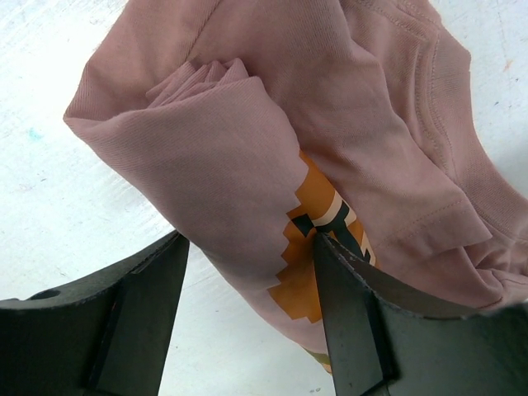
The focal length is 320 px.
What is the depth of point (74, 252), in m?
0.177
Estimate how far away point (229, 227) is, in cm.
13.5
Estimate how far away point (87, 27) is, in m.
0.129
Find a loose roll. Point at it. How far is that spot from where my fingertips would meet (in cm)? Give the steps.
Where the fingertips would meet: pixel (249, 238), depth ≈ 14.9 cm
Loose roll: pixel (239, 140), depth ≈ 12.6 cm
Ahead = object depth - fingertip depth = 12.6 - 14.9 = -2.3 cm
Right of the fingertips ≈ -0.3 cm
Down from the fingertips ≈ -4.1 cm
Total distance = √(ahead² + right² + down²) = √((-2.3)² + (-0.3)² + (-4.1)²) = 4.7 cm
